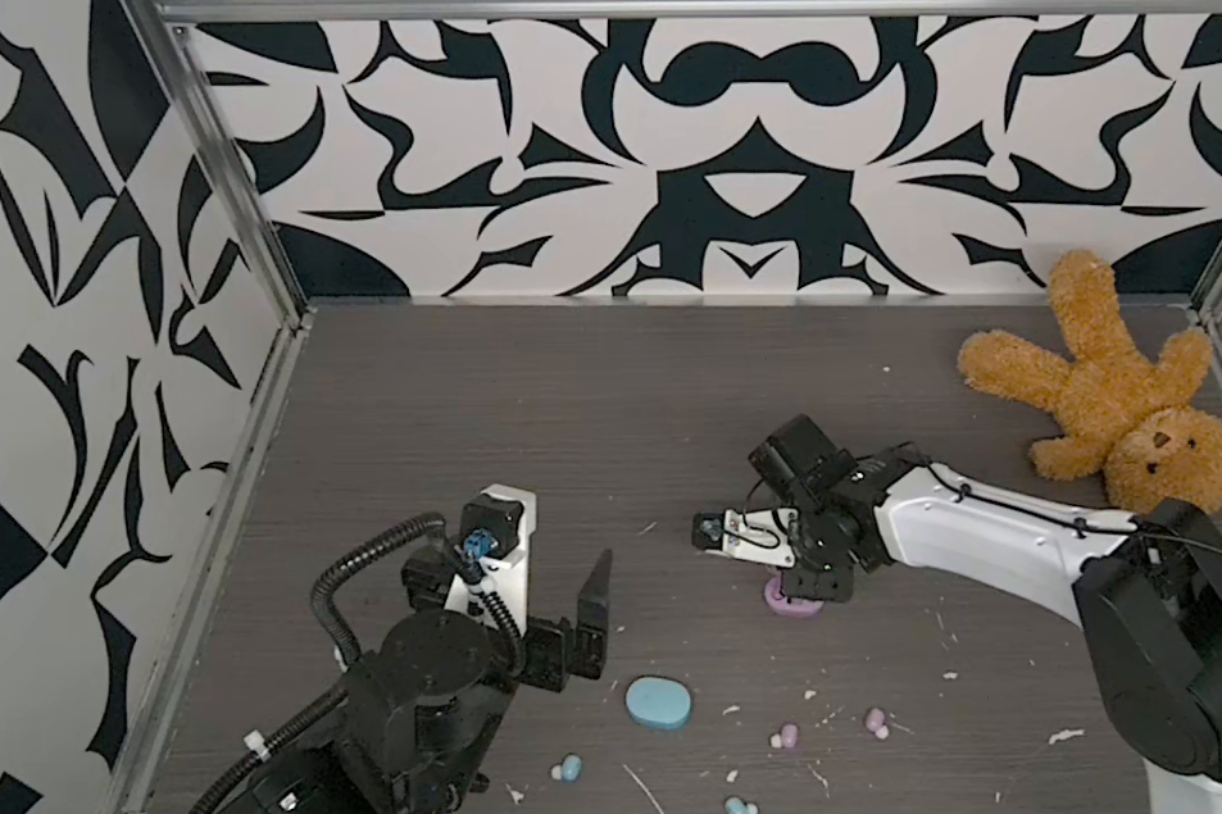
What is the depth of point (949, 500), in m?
0.654
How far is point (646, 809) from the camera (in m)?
0.853
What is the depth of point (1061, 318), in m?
1.094
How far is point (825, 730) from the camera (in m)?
0.895
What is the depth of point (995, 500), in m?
0.632
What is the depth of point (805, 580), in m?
0.874
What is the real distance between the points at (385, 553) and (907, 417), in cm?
78.5
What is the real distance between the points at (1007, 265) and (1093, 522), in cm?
74.3
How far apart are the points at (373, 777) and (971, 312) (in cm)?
95.0
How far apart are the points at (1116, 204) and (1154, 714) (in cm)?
81.6
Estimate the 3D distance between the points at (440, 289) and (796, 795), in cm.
77.8
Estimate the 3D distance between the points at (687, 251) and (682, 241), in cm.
2.0
